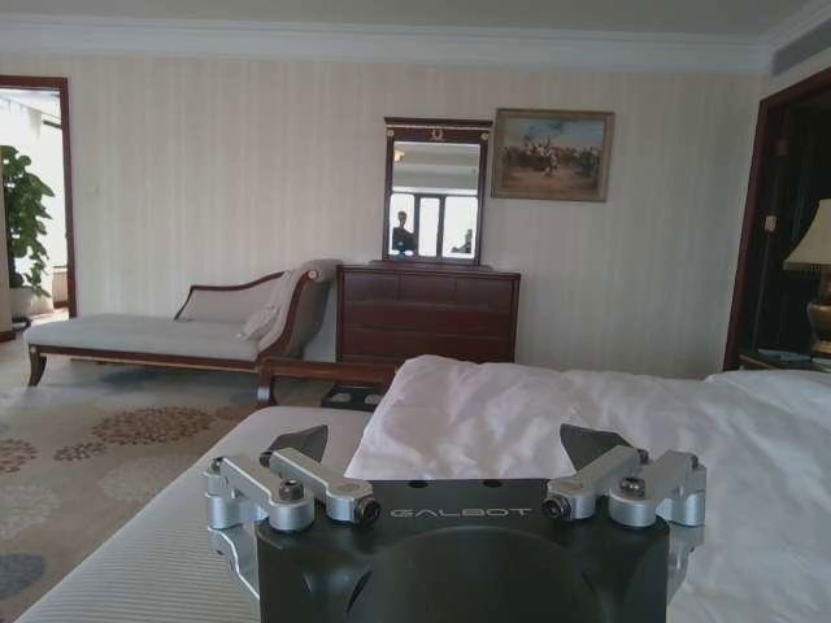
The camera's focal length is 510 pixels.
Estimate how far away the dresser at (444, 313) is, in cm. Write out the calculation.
Actual span ≈ 112.7 cm
Edges: (337, 311), (516, 315)
Apparent span = √((516 − 337)² + (315 − 311)²) = 179 px
Depth = focal length × actual span / apparent span = 510 × 112.7 / 179 = 321.1 cm
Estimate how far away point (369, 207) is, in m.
3.626
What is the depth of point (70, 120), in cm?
360.8
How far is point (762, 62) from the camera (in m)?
3.378
